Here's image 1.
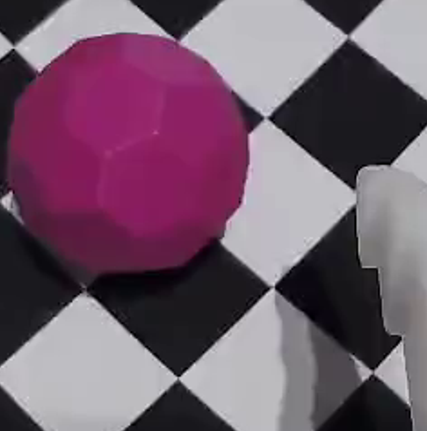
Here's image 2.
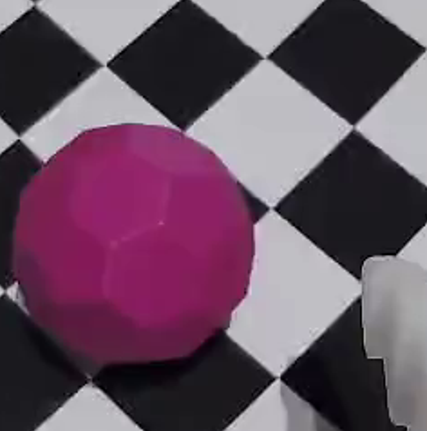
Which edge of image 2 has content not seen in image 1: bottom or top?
top

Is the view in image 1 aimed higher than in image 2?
no

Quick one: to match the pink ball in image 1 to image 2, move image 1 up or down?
down

